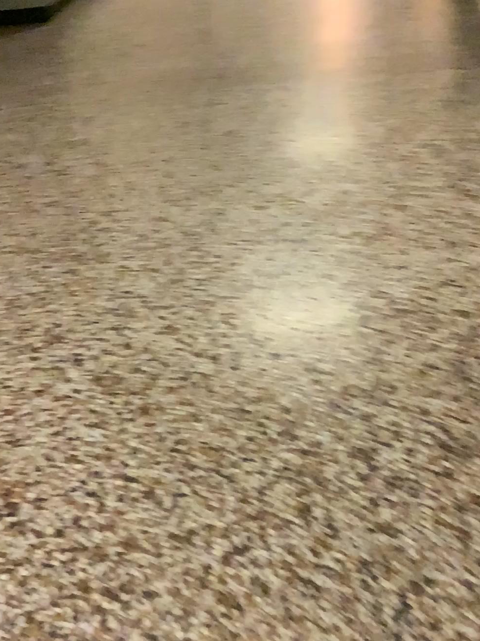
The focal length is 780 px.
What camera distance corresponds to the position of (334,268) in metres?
2.34

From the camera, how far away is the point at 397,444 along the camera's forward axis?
1.69 meters

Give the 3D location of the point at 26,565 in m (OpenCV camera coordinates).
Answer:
(-0.42, 0.48, 1.53)

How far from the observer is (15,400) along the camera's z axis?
77.6 inches

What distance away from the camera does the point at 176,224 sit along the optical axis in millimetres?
2680

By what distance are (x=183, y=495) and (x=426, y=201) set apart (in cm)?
145

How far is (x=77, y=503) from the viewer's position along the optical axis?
1659 millimetres

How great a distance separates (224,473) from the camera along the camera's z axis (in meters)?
1.68

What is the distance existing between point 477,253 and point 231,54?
8.23ft

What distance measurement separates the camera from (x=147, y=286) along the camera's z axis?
2.36 meters

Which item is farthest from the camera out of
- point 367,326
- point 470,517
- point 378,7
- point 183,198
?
point 378,7

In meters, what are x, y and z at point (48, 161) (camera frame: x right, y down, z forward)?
(-0.79, -0.66, 3.28)

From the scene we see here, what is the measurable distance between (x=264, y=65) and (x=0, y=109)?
136 cm

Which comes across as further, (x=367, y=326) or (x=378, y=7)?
(x=378, y=7)

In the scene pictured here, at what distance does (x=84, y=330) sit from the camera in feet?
7.20

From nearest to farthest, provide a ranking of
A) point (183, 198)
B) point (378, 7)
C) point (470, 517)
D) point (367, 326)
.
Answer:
point (470, 517)
point (367, 326)
point (183, 198)
point (378, 7)

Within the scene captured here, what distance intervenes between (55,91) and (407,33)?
1934 mm

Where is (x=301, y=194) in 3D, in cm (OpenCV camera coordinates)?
(22, -45, 278)

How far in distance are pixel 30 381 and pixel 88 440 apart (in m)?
0.30

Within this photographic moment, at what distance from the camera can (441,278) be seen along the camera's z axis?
7.30 ft

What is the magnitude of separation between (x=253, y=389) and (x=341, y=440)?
0.29m

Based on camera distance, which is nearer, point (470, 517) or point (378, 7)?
point (470, 517)

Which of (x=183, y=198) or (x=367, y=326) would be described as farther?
(x=183, y=198)
